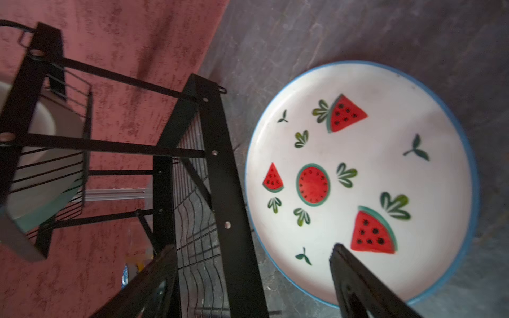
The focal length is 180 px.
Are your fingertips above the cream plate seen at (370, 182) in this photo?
no
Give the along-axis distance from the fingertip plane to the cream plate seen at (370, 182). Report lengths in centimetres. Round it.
6 centimetres
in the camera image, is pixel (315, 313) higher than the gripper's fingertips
no
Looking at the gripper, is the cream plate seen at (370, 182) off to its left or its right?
right
